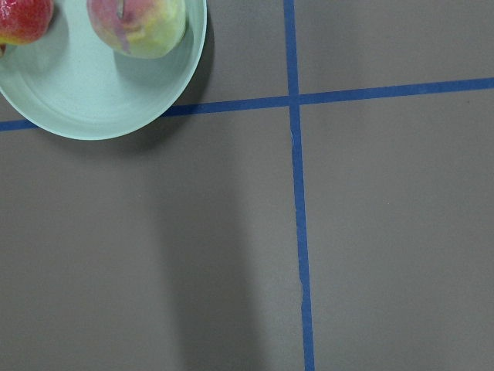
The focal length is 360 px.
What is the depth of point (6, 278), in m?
0.400
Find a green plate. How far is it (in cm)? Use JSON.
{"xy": [85, 101], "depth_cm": 36.6}
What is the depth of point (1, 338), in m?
0.406
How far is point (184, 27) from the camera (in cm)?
32.4
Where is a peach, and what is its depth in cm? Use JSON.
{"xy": [140, 23], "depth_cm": 29.2}
